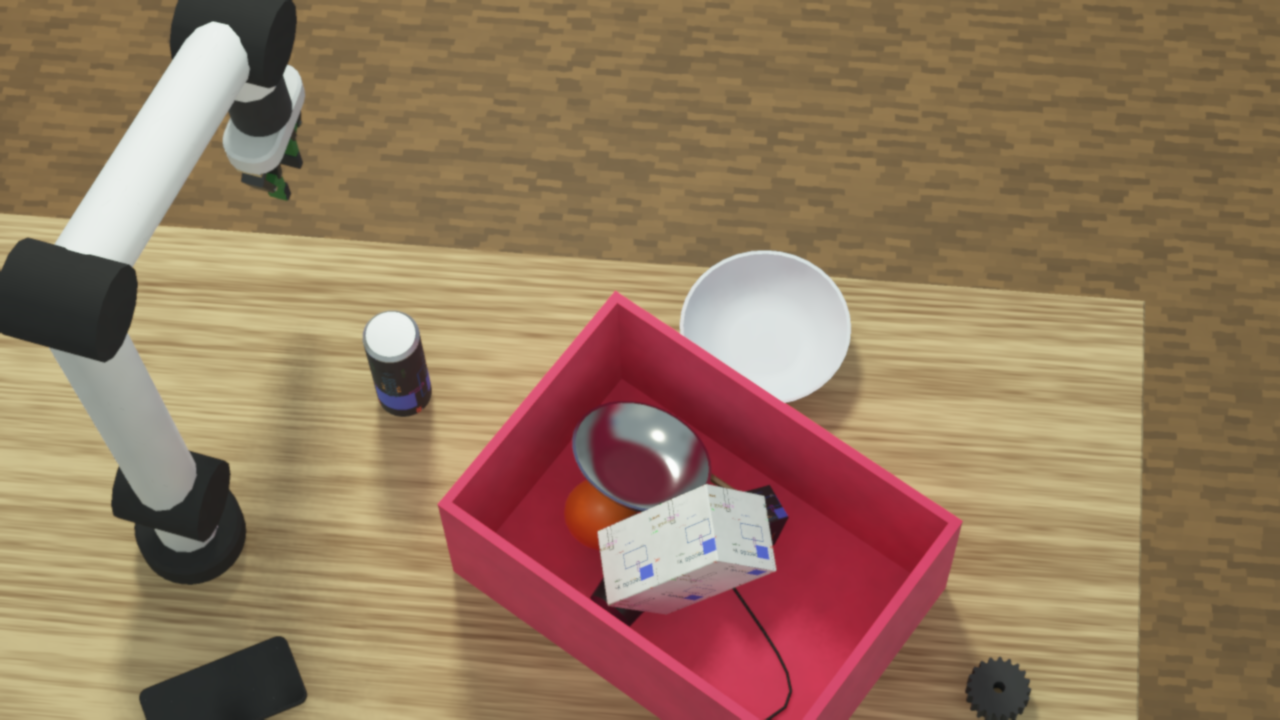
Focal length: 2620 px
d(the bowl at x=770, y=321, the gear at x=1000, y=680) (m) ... 0.42
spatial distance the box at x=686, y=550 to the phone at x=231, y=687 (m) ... 0.47
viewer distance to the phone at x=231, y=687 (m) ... 2.41
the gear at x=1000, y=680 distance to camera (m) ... 2.38
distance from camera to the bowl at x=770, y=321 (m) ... 2.56
